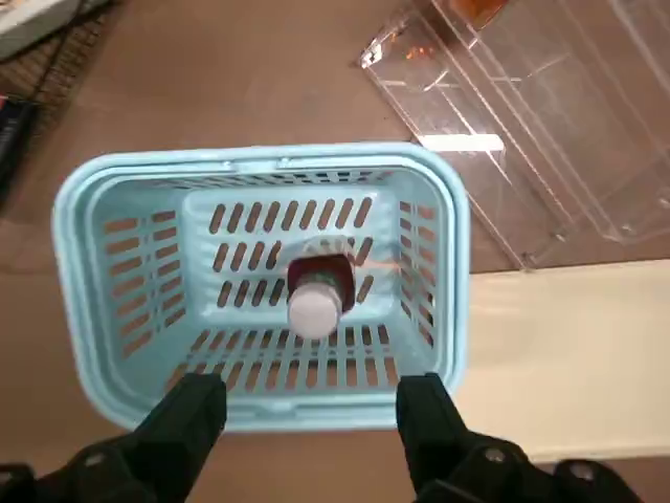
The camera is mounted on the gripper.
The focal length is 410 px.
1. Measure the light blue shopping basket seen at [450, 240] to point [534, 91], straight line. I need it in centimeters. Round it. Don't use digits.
Twenty-six centimetres
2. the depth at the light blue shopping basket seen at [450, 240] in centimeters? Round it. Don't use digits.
Thirty-one centimetres
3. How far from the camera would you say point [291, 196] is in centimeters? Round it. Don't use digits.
Forty-eight centimetres
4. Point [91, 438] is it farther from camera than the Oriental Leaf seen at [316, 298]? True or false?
True
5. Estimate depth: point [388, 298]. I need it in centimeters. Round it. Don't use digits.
Fifty centimetres
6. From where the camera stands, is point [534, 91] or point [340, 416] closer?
Point [340, 416]
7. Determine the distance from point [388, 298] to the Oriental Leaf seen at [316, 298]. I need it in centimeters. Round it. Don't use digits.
Twenty-two centimetres
